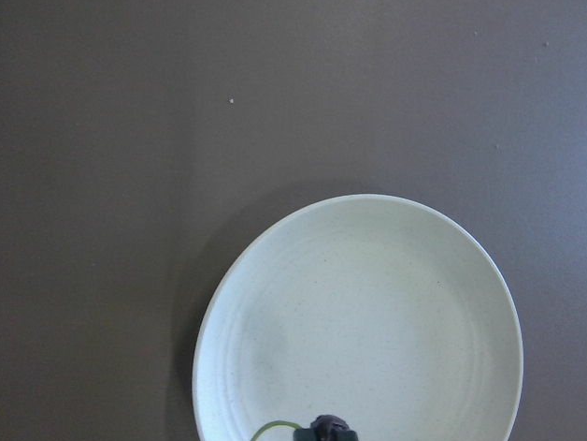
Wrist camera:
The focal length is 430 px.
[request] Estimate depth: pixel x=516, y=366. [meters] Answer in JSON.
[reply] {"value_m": 0.277}
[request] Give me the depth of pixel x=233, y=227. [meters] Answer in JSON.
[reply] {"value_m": 0.265}
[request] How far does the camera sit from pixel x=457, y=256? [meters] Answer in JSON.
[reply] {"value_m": 0.277}
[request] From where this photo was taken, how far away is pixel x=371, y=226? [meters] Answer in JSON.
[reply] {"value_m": 0.268}
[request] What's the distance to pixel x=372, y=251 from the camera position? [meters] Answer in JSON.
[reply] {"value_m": 0.274}
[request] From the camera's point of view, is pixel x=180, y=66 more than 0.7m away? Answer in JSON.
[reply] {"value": false}
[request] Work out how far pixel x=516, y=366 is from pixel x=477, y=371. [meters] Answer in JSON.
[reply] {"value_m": 0.024}
